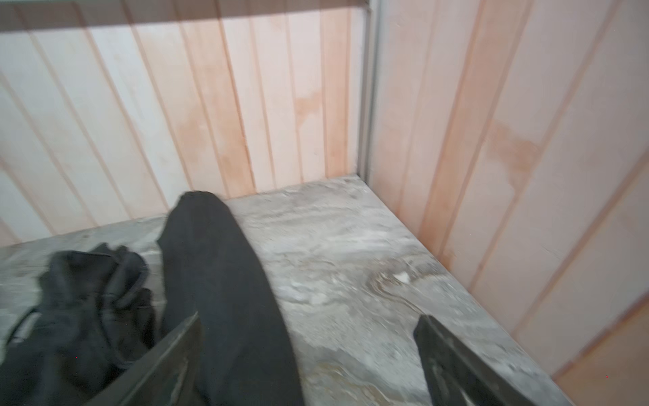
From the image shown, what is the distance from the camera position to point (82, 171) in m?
0.447

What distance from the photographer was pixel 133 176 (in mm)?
474

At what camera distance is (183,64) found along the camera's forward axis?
410mm

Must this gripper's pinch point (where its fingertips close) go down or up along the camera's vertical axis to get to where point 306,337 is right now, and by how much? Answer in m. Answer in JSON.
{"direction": "down", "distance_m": 0.112}

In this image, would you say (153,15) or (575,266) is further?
(153,15)

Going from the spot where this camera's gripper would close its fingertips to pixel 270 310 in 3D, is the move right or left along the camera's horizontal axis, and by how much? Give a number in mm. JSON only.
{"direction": "left", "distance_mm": 57}

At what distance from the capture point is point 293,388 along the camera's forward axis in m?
0.242

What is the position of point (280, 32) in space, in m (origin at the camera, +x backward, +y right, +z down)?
(-0.419, -0.058, -0.289)

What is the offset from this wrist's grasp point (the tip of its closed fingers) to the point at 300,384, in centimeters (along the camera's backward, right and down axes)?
(-15.2, -1.2, 13.6)

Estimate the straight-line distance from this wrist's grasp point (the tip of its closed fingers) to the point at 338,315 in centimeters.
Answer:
23.4

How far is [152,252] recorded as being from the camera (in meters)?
0.432

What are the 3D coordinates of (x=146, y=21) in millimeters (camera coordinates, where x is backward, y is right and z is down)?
(-372, -270, -273)

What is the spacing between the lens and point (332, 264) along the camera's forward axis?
375 millimetres

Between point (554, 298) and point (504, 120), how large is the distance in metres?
0.187

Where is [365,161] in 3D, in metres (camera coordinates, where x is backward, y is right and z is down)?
(-0.565, 0.134, -0.091)

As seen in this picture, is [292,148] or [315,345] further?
[292,148]

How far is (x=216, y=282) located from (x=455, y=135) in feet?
1.328

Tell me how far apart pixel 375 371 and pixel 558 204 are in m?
0.249

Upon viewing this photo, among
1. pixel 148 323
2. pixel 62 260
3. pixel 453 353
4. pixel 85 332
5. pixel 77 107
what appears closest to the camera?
pixel 453 353

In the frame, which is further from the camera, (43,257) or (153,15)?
(43,257)

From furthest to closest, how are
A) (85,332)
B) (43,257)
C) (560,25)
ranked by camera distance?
(43,257)
(85,332)
(560,25)

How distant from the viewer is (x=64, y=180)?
0.447m

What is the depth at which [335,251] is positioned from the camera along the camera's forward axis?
15.70 inches

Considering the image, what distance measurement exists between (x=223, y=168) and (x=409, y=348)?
457 mm

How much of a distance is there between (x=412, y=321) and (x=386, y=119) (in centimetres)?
36.4

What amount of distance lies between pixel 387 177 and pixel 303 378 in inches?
15.79

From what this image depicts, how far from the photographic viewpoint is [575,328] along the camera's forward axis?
8.94 inches
